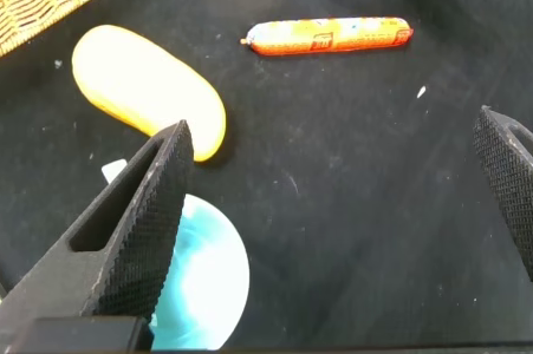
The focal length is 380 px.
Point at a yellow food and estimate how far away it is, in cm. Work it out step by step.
Location: (137, 83)
Opposite edges: (74, 48), (225, 128)
Size in pixels = sqrt((225 - 74)**2 + (128 - 48)**2) = 171 px
Real size ~ 11.2 cm
Depth = focal length * real size / size in pixels = 380 * 11.2 / 171 = 24.9 cm
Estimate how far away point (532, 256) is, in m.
0.092
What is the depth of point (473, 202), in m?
0.347
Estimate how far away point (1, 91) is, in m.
0.261
